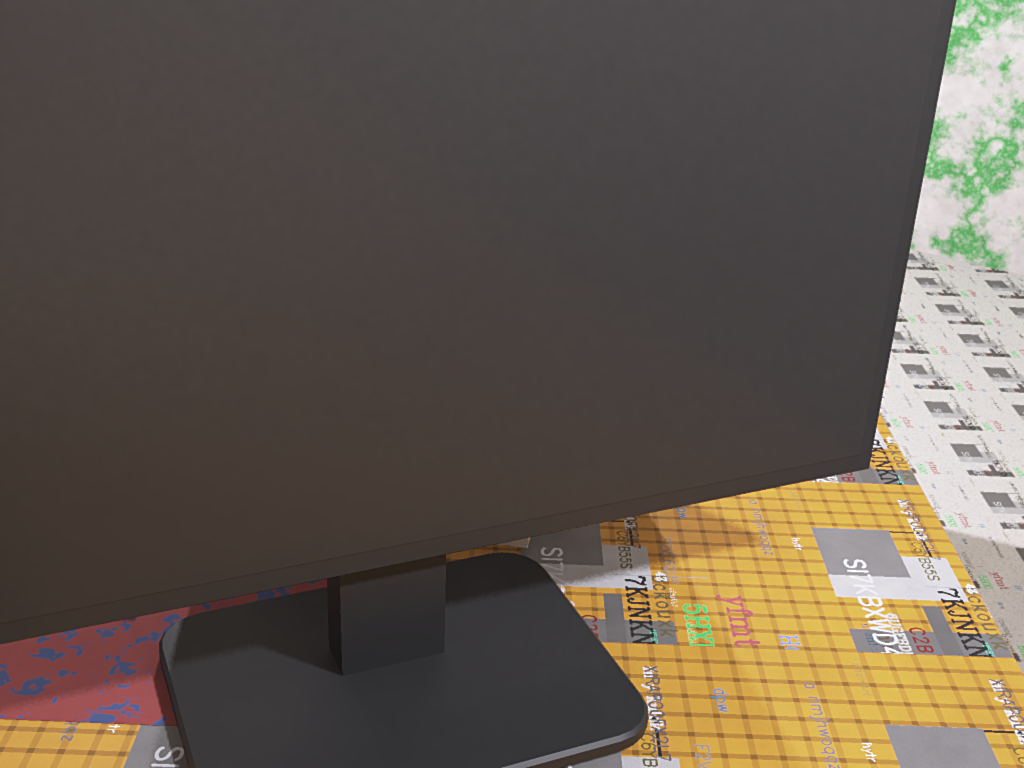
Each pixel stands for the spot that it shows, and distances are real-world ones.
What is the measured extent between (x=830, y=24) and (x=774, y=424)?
0.681ft

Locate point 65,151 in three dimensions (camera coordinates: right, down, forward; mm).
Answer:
(-166, -86, 466)

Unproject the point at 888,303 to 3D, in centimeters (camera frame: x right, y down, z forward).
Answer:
(19.9, -4.3, 66.3)

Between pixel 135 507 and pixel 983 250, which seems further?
pixel 983 250

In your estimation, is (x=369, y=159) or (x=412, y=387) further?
(x=412, y=387)

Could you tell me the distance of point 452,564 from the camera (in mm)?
728

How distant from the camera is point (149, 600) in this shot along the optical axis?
0.561 meters

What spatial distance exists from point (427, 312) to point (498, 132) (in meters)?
0.085

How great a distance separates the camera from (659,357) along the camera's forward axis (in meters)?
0.617

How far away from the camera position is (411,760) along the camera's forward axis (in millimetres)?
583

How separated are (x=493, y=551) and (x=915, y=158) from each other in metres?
0.330

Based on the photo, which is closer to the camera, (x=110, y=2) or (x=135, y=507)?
(x=110, y=2)

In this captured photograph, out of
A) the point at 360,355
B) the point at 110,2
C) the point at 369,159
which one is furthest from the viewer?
the point at 360,355

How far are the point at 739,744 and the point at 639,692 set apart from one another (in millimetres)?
55

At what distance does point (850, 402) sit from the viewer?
68.2cm

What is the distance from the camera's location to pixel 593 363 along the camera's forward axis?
60.3 cm

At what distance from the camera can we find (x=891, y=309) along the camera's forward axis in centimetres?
66.6

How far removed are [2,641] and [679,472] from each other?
333mm

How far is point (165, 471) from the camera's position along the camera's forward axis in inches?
21.15

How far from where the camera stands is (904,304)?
345.1cm

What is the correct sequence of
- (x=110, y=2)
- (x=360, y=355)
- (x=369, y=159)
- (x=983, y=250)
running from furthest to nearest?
(x=983, y=250) > (x=360, y=355) > (x=369, y=159) > (x=110, y=2)

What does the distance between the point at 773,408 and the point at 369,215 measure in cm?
25.4

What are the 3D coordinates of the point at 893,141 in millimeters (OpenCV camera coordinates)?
(188, -119, 618)
